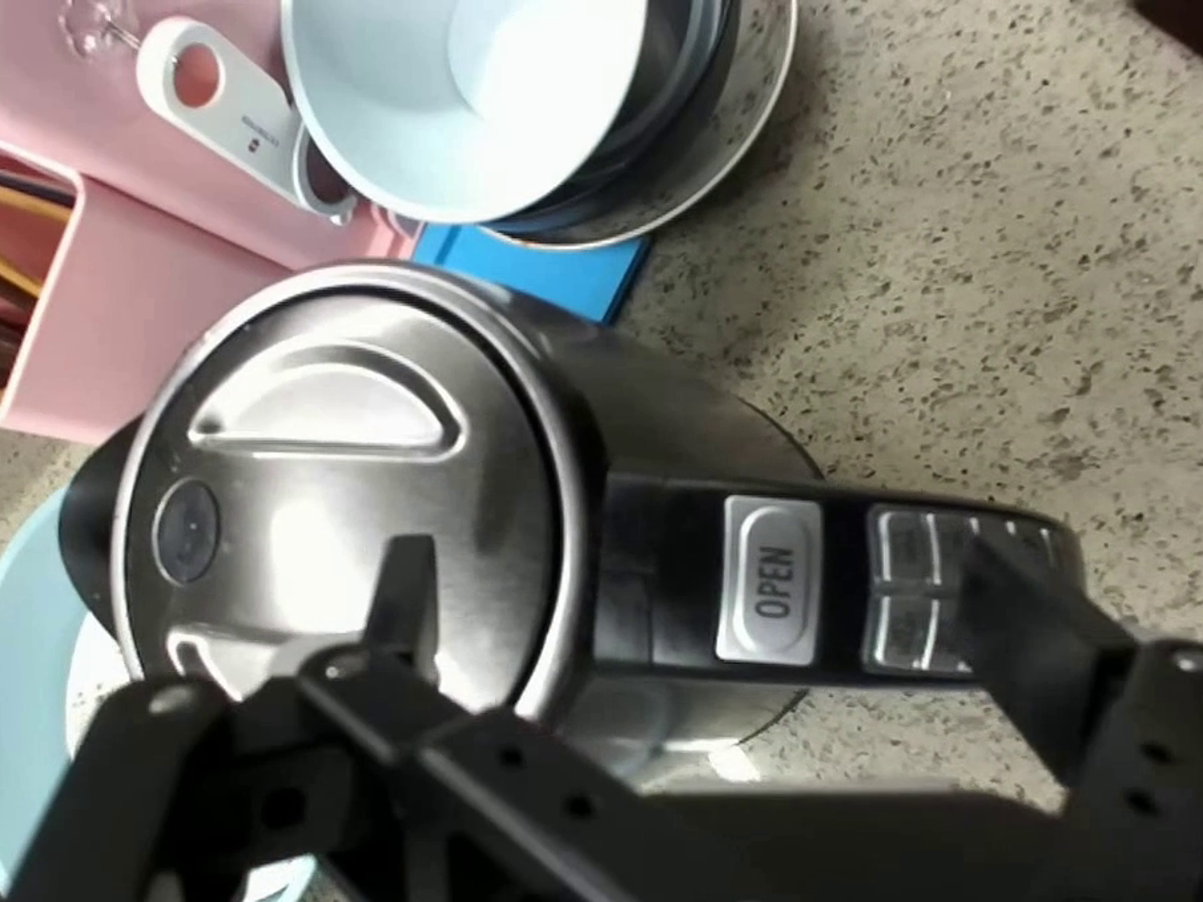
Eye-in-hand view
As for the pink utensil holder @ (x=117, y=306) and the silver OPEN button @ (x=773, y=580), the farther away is the pink utensil holder.
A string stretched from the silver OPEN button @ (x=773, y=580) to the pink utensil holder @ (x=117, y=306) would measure 29.3 cm.
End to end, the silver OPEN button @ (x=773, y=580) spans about 2.9 cm.
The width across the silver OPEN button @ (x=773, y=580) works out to 1.7 cm.
